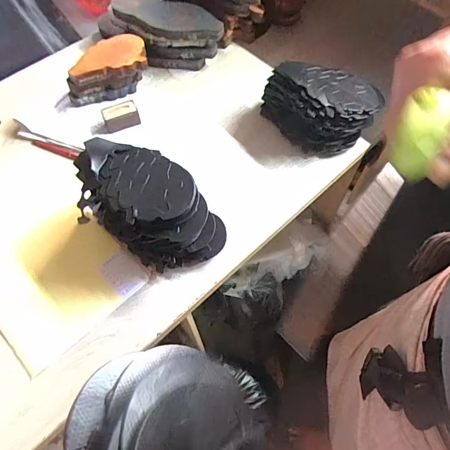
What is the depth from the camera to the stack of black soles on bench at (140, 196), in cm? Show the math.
Opposite edges: (75, 159), (219, 252)
True span across the line of sight ≈ 24.9 cm
Apparent span = √((219 − 75)² + (252 − 159)²) = 171 px
Focal length ≈ 360 px
Depth = focal length × true span / apparent span = 360 × 24.9 / 171 = 52.4 cm
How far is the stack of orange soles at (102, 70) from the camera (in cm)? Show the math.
Opposite edges: (66, 79), (147, 63)
True span across the line of sight ≈ 16.9 cm
Apparent span = √((147 − 66)² + (79 − 63)²) = 83 px
Depth = focal length × true span / apparent span = 360 × 16.9 / 83 = 73.3 cm
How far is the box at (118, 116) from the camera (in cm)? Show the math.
Opposite edges: (103, 123), (138, 111)
True span across the line of sight ≈ 7.0 cm
Apparent span = √((138 − 103)² + (123 − 111)²) = 37 px
Depth = focal length × true span / apparent span = 360 × 7.0 / 37 = 68.1 cm
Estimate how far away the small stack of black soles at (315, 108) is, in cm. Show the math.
Opposite edges: (272, 70), (370, 126)
True span across the line of sight ≈ 20.2 cm
Apparent span = √((370 − 272)² + (126 − 70)²) = 113 px
Depth = focal length × true span / apparent span = 360 × 20.2 / 113 = 64.4 cm
